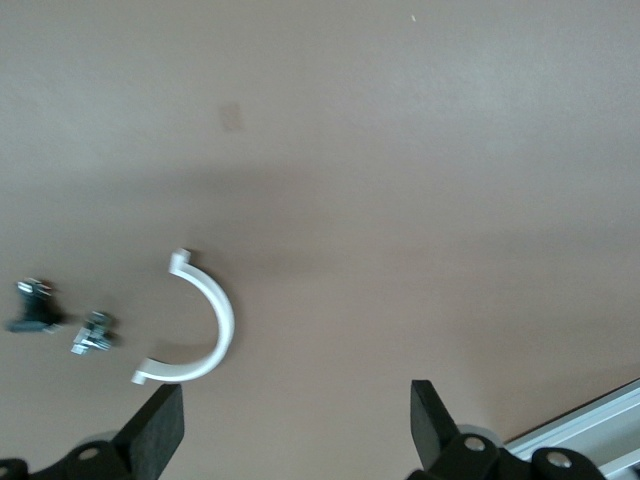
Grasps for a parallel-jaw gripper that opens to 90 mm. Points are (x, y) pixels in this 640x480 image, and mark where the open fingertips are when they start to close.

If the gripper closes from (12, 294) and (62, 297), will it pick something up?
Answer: Yes

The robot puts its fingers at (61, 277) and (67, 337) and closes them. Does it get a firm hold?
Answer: No

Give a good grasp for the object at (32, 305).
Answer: [[31, 271], [38, 332]]

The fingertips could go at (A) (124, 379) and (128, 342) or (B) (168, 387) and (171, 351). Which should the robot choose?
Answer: B

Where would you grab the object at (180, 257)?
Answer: [[213, 336], [236, 344]]

